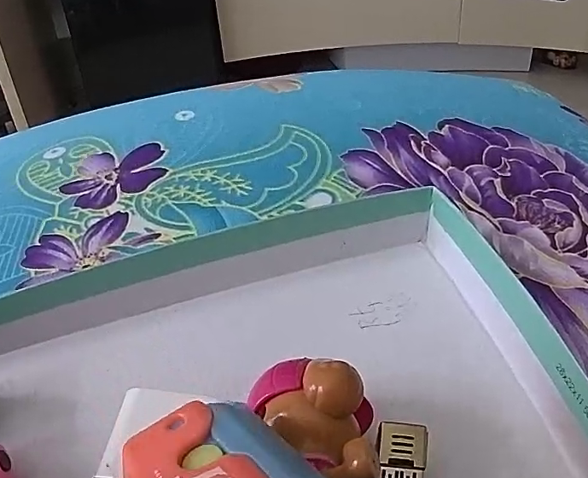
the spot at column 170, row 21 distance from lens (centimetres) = 113.5
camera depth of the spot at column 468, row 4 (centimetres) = 129.4
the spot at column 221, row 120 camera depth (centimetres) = 34.1
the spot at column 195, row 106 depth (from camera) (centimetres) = 35.8
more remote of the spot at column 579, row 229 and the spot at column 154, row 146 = spot at column 154, row 146
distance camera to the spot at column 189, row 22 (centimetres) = 114.9
